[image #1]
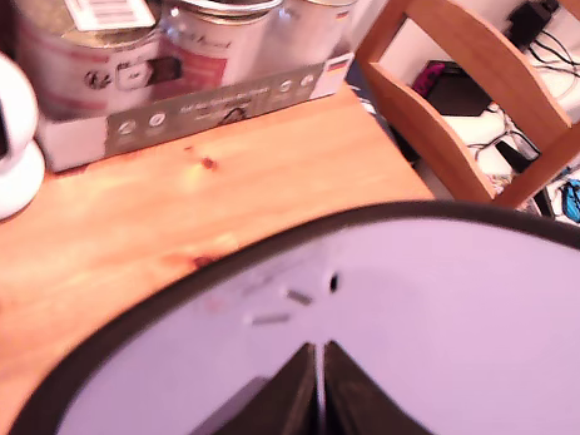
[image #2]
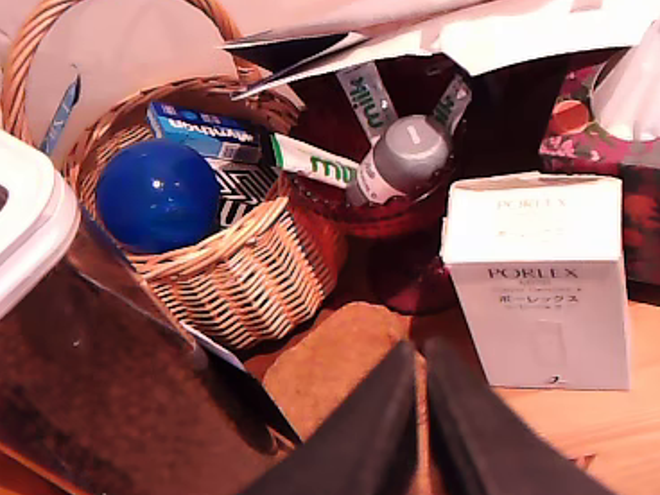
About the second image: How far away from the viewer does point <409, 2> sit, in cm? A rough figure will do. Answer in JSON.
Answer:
{"estimate_cm": 43}
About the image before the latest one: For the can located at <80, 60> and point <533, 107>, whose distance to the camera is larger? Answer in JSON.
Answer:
{"estimate": "point <533, 107>"}
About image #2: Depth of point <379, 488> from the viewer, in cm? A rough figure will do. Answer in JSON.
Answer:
{"estimate_cm": 9}
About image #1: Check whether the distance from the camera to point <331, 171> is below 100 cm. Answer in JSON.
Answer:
{"estimate": true}
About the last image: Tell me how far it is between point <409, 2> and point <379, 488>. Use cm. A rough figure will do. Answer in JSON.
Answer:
{"estimate_cm": 37}
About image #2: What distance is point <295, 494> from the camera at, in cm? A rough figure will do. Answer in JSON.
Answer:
{"estimate_cm": 9}
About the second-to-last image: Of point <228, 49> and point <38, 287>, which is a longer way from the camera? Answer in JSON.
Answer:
{"estimate": "point <228, 49>"}
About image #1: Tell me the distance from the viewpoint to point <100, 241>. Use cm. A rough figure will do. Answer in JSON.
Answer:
{"estimate_cm": 41}
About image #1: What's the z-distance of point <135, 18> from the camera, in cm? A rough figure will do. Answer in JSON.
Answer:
{"estimate_cm": 40}
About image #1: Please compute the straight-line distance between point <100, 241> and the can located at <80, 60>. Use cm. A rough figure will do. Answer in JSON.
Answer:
{"estimate_cm": 13}
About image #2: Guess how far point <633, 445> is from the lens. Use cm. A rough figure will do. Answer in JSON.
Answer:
{"estimate_cm": 48}
